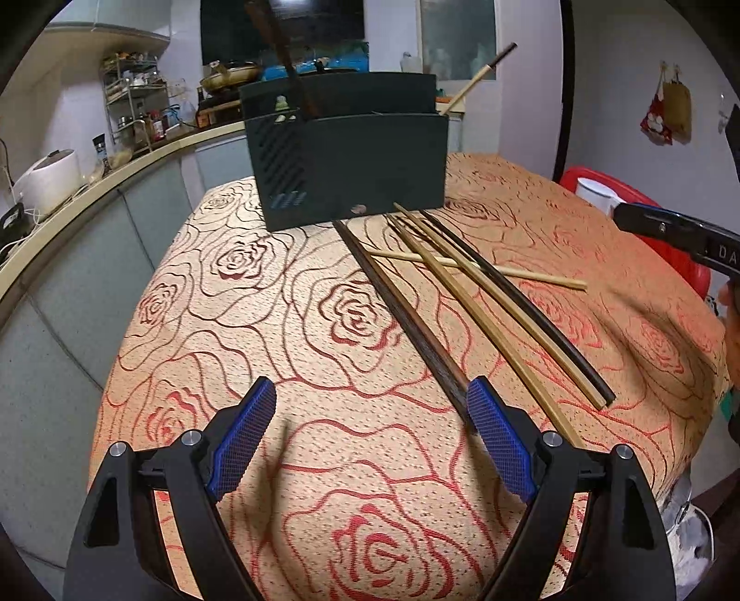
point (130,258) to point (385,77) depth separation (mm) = 337
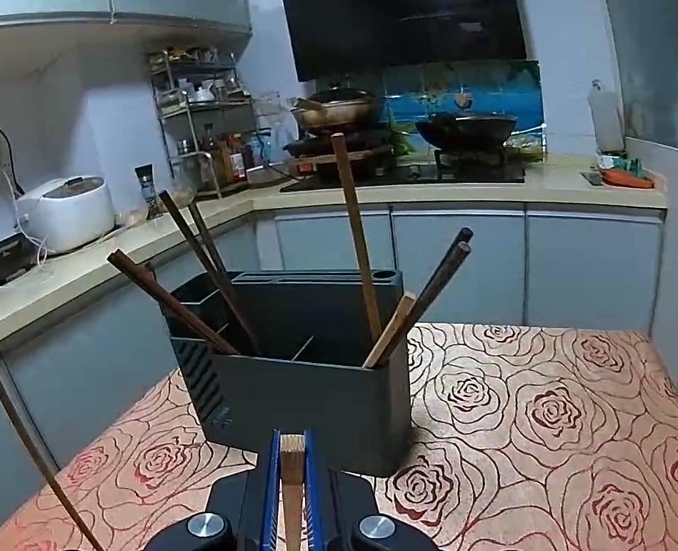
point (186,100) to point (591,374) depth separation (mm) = 958
